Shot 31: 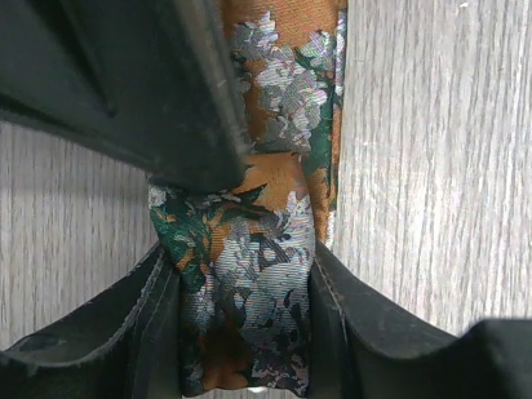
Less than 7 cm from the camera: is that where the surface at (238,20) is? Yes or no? No
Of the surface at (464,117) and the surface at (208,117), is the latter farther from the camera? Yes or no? No
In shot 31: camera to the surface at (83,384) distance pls Close to 5.3 cm.
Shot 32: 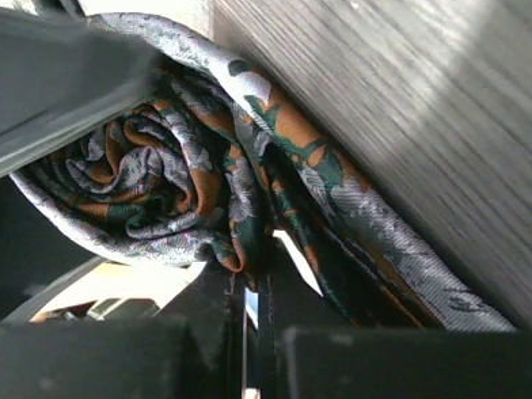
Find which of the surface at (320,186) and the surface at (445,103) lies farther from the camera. I think the surface at (320,186).
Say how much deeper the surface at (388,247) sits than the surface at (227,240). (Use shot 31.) Close to 4.4 cm.
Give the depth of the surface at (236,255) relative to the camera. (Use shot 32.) Depth: 11.6 cm.
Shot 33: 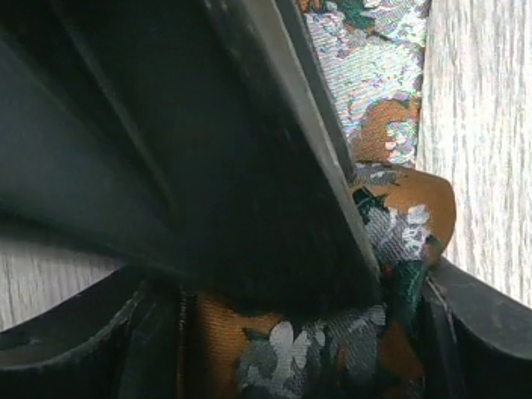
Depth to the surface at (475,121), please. About 14.8 cm from the camera.
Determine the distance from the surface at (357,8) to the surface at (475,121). Just about 5.5 cm.
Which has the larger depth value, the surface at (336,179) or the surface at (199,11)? The surface at (336,179) is the more distant one.
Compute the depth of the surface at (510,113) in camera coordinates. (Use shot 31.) The surface at (510,113) sits about 15.4 cm away.
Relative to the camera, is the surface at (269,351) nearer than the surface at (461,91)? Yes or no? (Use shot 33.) Yes
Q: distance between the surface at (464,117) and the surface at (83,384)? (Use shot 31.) roughly 13.6 cm
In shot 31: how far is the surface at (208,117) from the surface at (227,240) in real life approx 2.8 cm
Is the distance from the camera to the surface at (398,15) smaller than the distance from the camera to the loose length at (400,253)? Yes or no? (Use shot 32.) Yes
